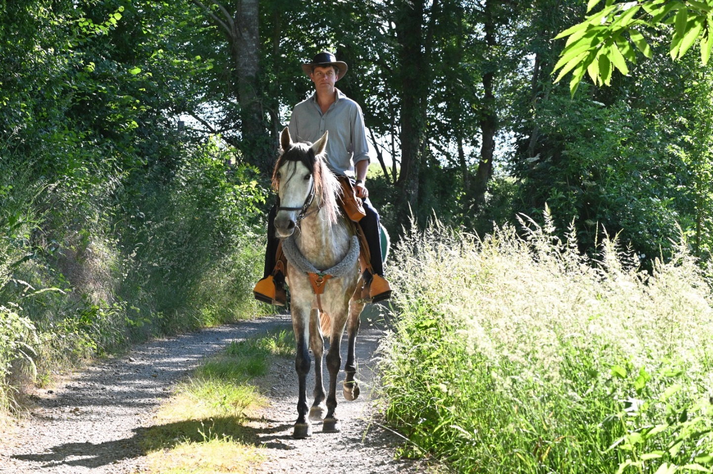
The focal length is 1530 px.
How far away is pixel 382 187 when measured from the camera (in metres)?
53.8

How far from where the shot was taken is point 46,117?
22.1m

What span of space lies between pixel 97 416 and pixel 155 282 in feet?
39.7

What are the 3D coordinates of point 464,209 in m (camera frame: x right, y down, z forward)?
(3.95, -1.02, 55.75)

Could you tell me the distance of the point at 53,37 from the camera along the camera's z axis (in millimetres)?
20562

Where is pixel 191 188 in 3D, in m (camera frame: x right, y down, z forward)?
(-3.44, -1.01, 31.86)

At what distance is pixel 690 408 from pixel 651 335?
3.04 ft

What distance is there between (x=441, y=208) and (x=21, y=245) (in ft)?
127

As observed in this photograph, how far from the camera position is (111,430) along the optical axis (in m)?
12.6

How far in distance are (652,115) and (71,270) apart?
794 inches

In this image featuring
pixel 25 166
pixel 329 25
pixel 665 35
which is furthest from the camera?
pixel 329 25

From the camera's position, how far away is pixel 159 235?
2712 cm

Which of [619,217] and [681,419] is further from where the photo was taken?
[619,217]

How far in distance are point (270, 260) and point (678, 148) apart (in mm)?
17095

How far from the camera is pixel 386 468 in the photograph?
10203 mm

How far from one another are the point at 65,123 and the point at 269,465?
12.9 m

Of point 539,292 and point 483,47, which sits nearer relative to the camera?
point 539,292

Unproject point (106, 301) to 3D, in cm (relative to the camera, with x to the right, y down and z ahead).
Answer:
(-328, 85, 2006)

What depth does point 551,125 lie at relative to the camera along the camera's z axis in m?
32.6

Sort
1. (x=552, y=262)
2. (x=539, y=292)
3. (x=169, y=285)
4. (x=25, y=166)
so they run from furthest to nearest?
(x=169, y=285), (x=25, y=166), (x=552, y=262), (x=539, y=292)

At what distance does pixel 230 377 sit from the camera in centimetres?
1569

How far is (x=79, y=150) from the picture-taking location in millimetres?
22016
